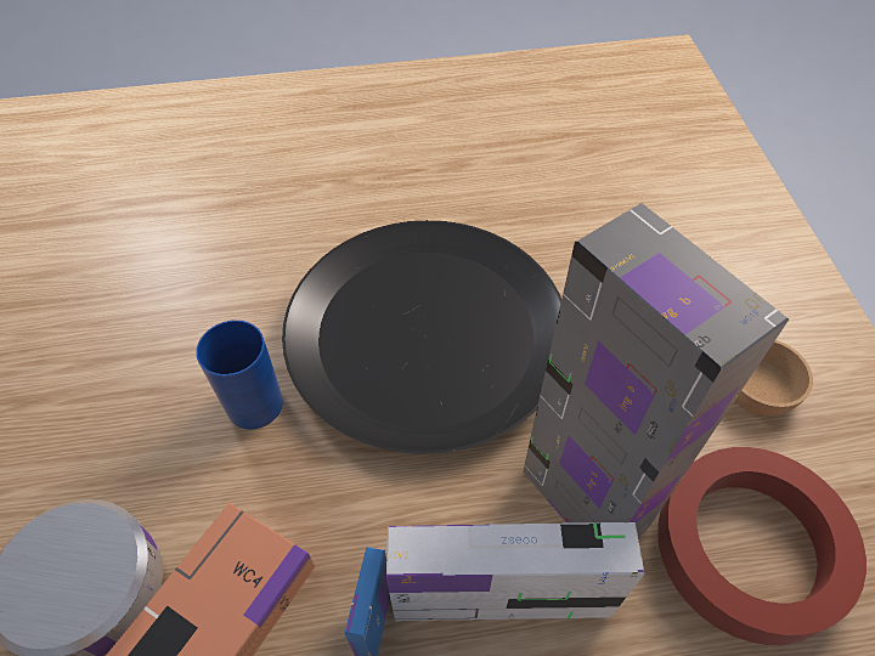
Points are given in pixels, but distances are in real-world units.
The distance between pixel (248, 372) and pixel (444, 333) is 0.150 meters.
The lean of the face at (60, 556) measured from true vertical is 90 deg.
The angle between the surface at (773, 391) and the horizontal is 0 deg.
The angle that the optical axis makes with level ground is 54 deg.
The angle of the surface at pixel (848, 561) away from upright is 90 deg.
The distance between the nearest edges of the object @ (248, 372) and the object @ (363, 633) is 0.129 meters.
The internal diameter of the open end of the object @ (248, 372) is 0.038 meters.
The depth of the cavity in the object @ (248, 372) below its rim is 0.066 meters.
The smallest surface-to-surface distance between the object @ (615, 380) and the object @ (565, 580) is 0.004 meters.
